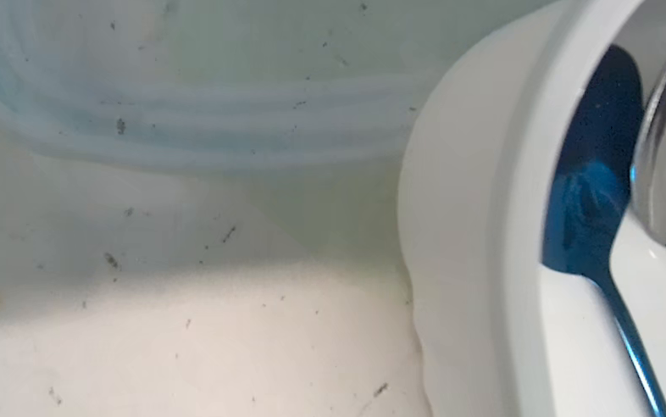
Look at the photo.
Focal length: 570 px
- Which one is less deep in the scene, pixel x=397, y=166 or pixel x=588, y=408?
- pixel x=397, y=166
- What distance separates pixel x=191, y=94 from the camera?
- 0.13 metres
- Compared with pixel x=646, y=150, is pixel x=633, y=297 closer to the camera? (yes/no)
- no
